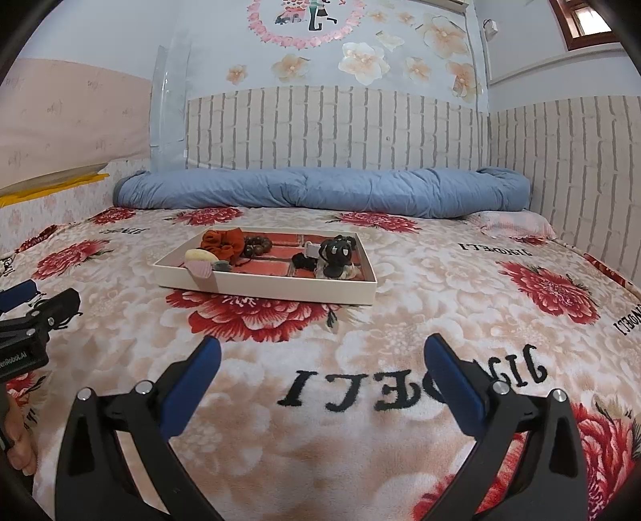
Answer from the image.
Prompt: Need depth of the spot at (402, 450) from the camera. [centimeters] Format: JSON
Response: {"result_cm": 12.8}

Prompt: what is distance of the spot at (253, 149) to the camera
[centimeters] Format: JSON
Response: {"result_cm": 123.5}

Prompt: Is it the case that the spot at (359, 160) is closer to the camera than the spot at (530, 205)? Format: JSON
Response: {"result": false}

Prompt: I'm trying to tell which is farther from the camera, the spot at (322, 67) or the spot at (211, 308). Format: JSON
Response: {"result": "spot at (322, 67)"}

